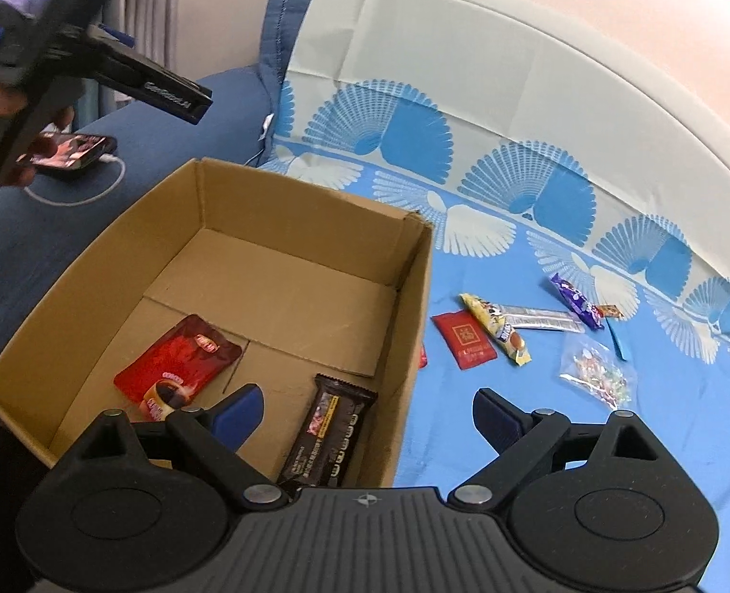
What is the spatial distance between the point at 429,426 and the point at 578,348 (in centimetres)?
27.2

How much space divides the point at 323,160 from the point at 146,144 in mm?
346

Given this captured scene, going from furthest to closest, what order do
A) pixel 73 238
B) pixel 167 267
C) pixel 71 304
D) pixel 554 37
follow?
pixel 554 37
pixel 167 267
pixel 73 238
pixel 71 304

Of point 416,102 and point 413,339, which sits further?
point 416,102

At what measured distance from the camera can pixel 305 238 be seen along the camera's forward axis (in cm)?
40.7

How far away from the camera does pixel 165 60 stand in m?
0.724

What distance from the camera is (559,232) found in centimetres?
60.9

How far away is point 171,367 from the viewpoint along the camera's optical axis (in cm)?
28.5

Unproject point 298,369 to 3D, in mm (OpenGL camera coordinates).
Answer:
(-62, -68, -325)

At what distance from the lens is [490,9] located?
429 millimetres

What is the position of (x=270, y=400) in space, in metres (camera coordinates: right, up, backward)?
(-0.083, -0.090, -0.298)

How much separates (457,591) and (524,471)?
35 millimetres

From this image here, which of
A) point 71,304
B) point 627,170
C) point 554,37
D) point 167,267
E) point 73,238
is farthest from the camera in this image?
point 627,170

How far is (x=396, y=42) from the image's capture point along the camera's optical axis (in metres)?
0.499

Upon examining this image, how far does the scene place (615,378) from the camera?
41.9cm

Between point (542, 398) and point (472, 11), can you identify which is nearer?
point (542, 398)

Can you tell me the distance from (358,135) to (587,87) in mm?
428

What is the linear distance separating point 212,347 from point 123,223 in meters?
0.148

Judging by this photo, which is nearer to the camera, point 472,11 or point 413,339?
point 413,339

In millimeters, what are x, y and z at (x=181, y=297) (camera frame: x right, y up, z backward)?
(-195, 0, -347)

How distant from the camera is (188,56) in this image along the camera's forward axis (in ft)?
2.485

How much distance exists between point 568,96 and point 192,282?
64.2 cm

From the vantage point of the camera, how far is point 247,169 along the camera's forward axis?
14.26 inches
